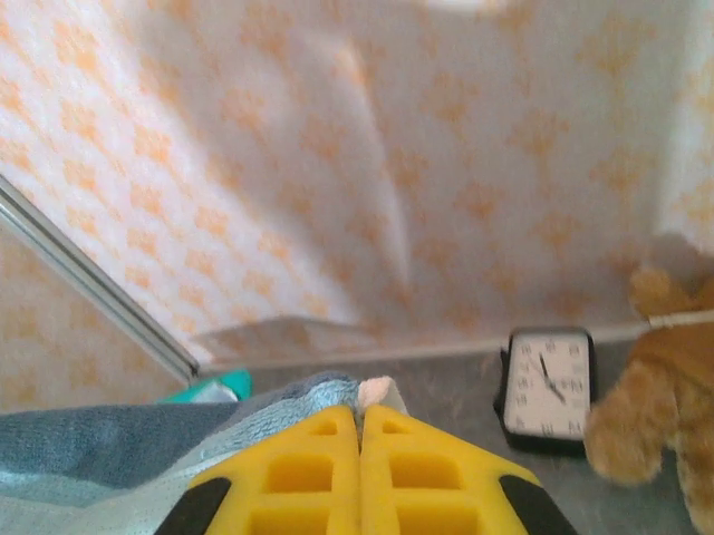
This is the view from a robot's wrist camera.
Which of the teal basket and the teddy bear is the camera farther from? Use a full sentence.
In this photo, of the teal basket and the teddy bear, the more distant one is the teal basket.
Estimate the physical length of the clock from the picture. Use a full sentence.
The estimate for the length of the clock is 15.1 centimetres.
